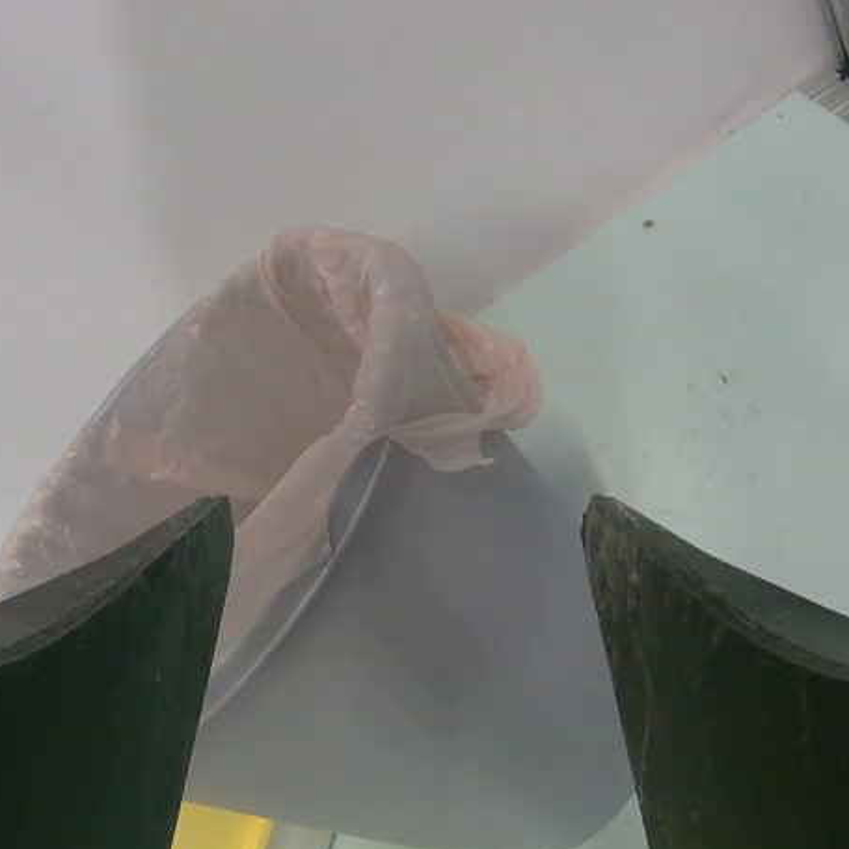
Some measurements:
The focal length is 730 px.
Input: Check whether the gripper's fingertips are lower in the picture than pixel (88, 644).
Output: No.
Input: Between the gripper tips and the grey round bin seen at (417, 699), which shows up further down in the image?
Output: The grey round bin seen at (417, 699) is further down in the image.
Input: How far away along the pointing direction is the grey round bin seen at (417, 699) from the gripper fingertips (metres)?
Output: I'd say 0.008 metres.
